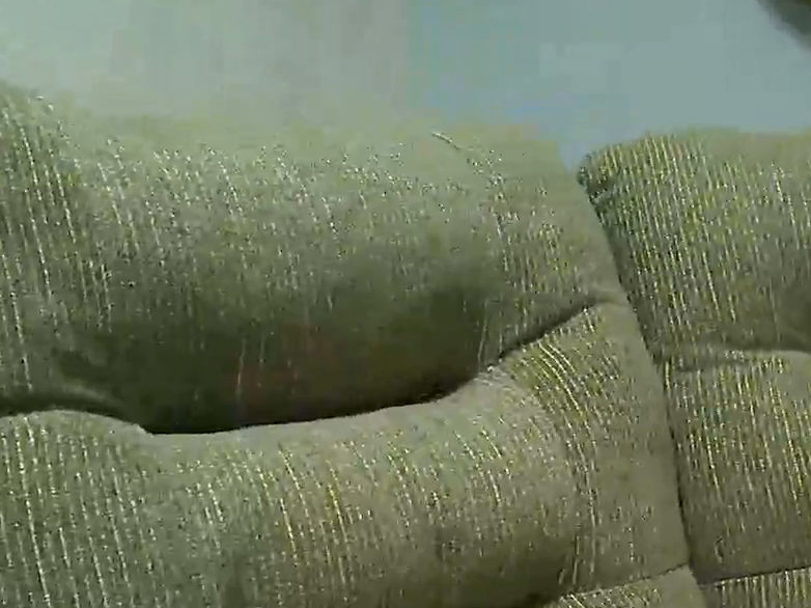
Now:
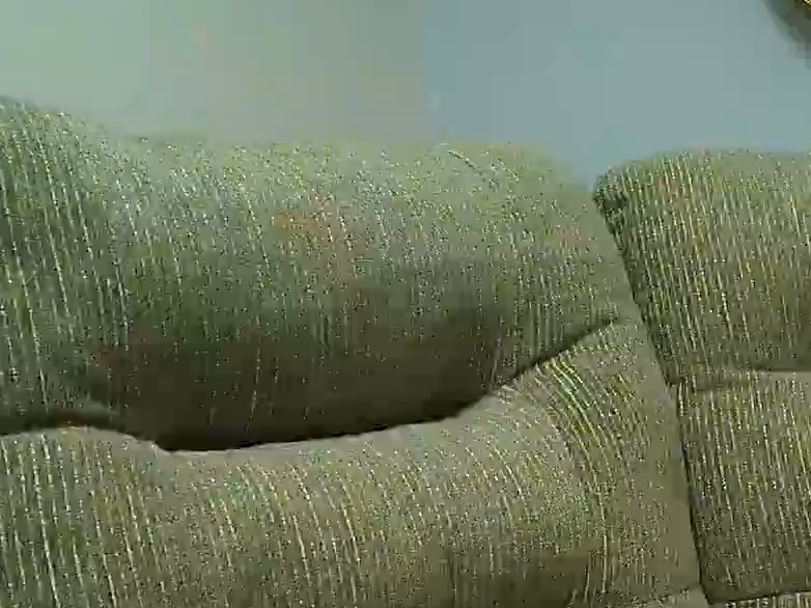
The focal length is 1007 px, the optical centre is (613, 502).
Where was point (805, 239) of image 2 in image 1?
[791, 218]
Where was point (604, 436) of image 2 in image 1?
[590, 415]
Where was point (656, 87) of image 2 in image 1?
[641, 70]
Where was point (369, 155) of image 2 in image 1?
[352, 136]
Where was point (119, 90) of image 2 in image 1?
[101, 77]
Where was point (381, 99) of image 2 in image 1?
[364, 84]
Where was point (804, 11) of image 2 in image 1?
out of view
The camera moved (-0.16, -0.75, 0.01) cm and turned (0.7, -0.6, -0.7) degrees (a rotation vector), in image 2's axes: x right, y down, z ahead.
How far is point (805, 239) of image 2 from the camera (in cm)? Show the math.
Same point in image 1: (791, 218)
Lens distortion: small
Corrected for the turn = (791, 218) rotated by (-0.7, 0.6, 0.7) degrees = (805, 233)
Shift in y = 233 − 239 = -6 px, too small to triangulate
Depth by eye ≈ 100.7 cm
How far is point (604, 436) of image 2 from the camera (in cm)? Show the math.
Same point in image 1: (590, 415)
Lens distortion: small
Corrected for the turn = (590, 415) rotated by (-0.7, 0.6, 0.7) degrees = (602, 427)
Shift in y = 427 − 436 = -9 px, too small to triangulate
Depth by eye ≈ 87.1 cm
